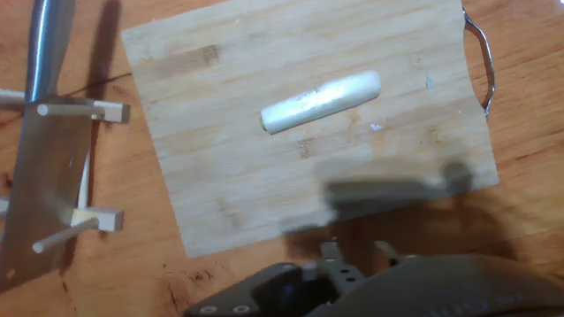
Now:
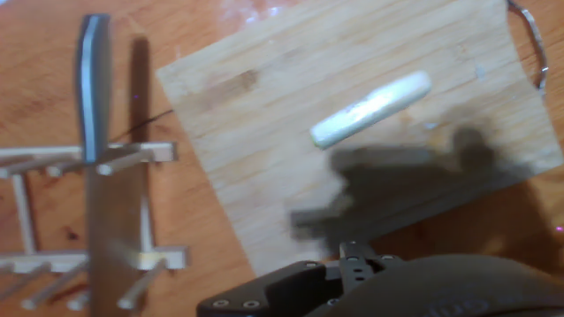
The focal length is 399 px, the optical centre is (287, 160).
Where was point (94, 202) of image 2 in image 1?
[28, 141]
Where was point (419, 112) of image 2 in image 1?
[368, 112]
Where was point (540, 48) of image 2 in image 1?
[491, 70]
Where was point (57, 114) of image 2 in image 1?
[17, 59]
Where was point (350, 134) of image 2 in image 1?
[299, 121]
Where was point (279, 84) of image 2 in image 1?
[239, 63]
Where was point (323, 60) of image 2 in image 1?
[284, 47]
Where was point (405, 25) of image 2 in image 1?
[366, 27]
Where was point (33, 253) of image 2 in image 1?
out of view
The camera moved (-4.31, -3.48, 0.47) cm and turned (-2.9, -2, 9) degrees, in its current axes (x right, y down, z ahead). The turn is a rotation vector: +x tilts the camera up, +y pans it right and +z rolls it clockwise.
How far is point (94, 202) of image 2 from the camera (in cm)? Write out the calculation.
In image 1: (28, 141)
Lens distortion: small
With the camera's turn undone = (28, 141) rotated by (2.9, 2, -9) degrees = (46, 160)
Shift in x = 46 − 94 = -48 px
Pixels from centre = 46 − 287 = -241 px
Depth = (focal length × move right − pixels from centre × move ahead) / shift = (399 × (-4.31) − (-241) × 0.47) / (-48) = (-1719.69 − (-113.27)) / (-48) = -1606.42 / (-48) = 33.5 cm
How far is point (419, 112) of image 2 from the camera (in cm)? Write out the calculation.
In image 1: (368, 112)
Lens distortion: small
With the camera's turn undone = (368, 112) rotated by (2.9, 2, -9) degrees = (373, 78)
Shift in x = 373 − 419 = -46 px
Pixels from centre = 373 − 287 = 86 px
Depth = (focal length × move right − pixels from centre × move ahead) / shift = (399 × (-4.31) − 86 × 0.47) / (-46) = (-1719.69 − 40.42) / (-46) = -1760.11 / (-46) = 38.3 cm
